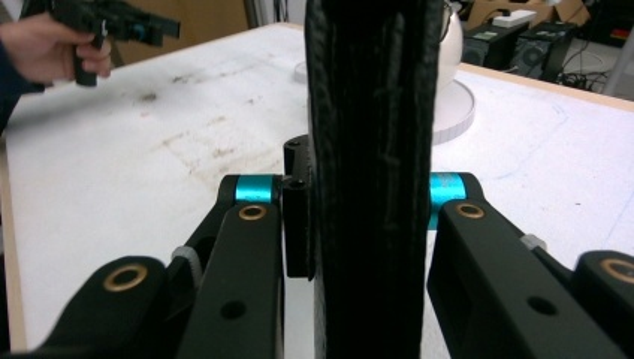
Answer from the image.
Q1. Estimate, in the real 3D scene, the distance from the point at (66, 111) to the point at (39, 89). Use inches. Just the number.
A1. 1.7

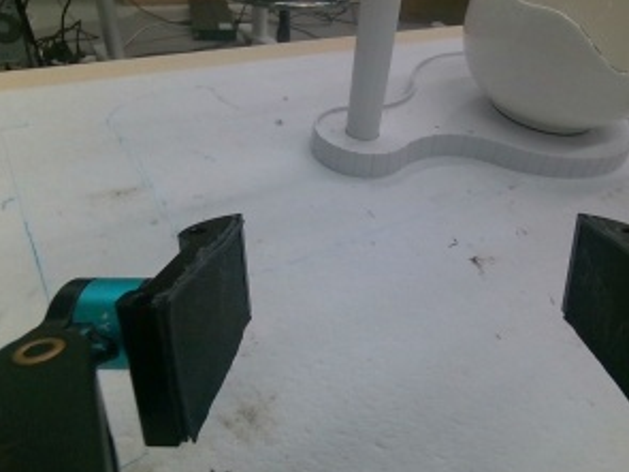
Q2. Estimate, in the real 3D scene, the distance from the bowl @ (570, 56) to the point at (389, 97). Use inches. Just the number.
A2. 4.6

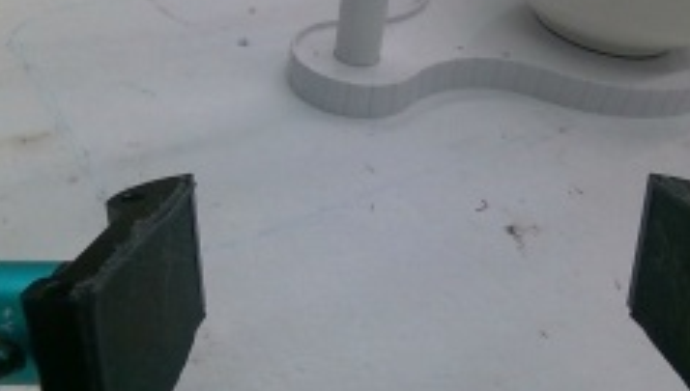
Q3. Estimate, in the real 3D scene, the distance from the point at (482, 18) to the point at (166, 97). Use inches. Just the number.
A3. 6.4

